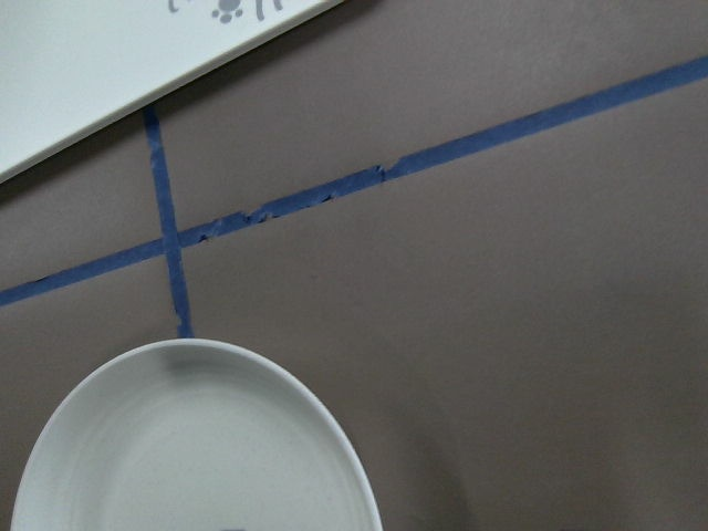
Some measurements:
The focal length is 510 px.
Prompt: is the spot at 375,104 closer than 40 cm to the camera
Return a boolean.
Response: true

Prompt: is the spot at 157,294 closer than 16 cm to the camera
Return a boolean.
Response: false

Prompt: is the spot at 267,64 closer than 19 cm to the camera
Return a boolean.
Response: false

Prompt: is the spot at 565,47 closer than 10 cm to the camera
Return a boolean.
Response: false

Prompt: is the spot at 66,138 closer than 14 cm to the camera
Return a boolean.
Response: false

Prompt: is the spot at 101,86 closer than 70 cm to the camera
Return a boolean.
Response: true

